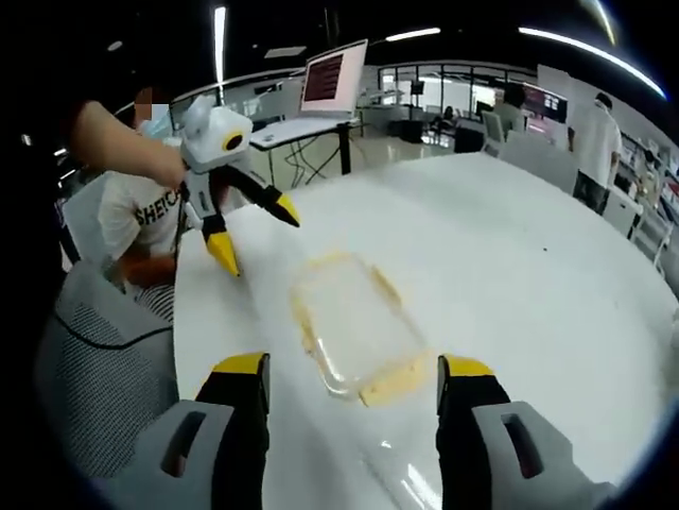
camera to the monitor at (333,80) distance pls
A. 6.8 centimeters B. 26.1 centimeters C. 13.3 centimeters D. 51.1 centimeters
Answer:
D. 51.1 centimeters
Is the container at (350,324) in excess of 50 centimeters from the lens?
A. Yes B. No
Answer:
B. No
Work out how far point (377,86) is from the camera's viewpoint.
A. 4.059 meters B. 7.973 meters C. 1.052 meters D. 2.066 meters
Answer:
A. 4.059 meters
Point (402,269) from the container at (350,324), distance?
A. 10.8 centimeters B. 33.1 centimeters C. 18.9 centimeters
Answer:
A. 10.8 centimeters
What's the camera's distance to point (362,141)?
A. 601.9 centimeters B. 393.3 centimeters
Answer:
B. 393.3 centimeters
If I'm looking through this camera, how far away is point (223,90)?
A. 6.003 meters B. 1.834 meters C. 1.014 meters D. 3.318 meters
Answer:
D. 3.318 meters
